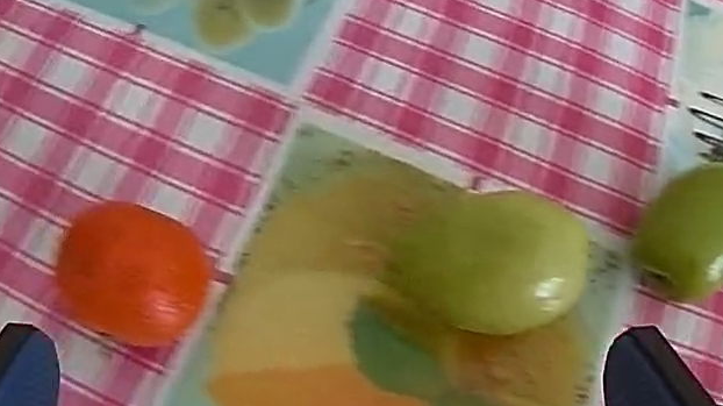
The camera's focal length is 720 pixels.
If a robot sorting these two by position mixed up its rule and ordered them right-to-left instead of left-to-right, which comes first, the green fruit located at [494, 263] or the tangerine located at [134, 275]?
the green fruit
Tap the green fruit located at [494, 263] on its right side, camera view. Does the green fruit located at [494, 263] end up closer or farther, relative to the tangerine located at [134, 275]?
closer
